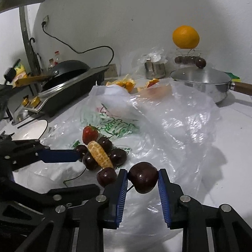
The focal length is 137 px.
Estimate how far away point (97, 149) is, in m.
0.190
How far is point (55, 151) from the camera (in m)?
0.157
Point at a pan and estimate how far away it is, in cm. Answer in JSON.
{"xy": [65, 78], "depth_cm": 49.7}
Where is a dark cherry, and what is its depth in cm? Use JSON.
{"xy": [143, 179], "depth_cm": 11.0}
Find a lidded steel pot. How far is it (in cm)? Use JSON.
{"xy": [202, 84], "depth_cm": 26.7}
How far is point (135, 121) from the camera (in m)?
0.255
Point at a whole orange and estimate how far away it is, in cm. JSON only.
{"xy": [185, 36], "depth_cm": 34.0}
